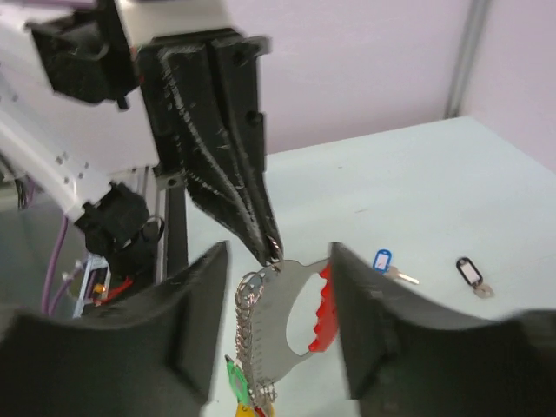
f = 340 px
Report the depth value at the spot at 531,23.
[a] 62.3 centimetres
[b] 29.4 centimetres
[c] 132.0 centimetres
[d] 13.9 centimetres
[a]
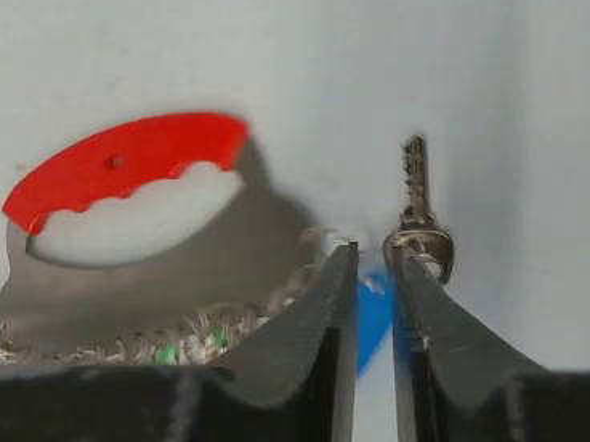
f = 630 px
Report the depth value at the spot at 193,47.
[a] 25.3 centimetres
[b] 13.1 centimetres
[a]
